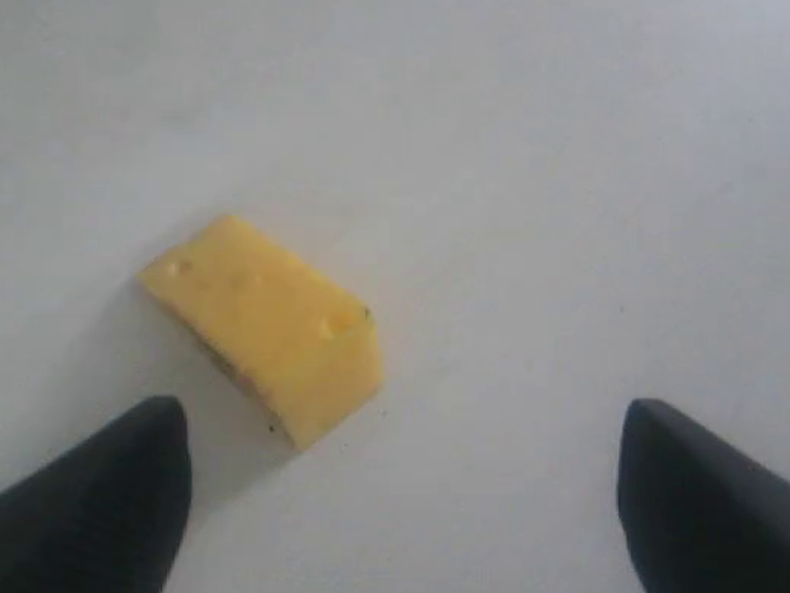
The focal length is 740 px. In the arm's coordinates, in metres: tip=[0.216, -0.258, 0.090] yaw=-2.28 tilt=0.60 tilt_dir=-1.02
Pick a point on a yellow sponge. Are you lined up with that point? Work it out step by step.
Yellow sponge: pixel (267, 329)
Going straight down, the gripper lands at: (355, 472)
Offset right in the picture ≈ -0.027 m
Offset up in the picture ≈ 0.035 m
Picture right, in the arm's axes = (cos(yaw), sin(yaw)) = (cos(-2.28), sin(-2.28)) = (-0.651, -0.759)
Picture up, in the arm's axes = (-sin(yaw), cos(yaw)) = (0.759, -0.651)
Move = offset right × picture right + offset up × picture up = -0.027 × (-0.651, -0.759) + 0.035 × (0.759, -0.651) = (0.044, -0.002) m
Target = tip + move = (0.216, -0.258) + (0.044, -0.002) = (0.260, -0.260) m
Distance to move = √(0.044² + (-0.002)²) = 0.044 m
Lined up (within 0.02 m)? 0.044 ≥ 0.02, so no
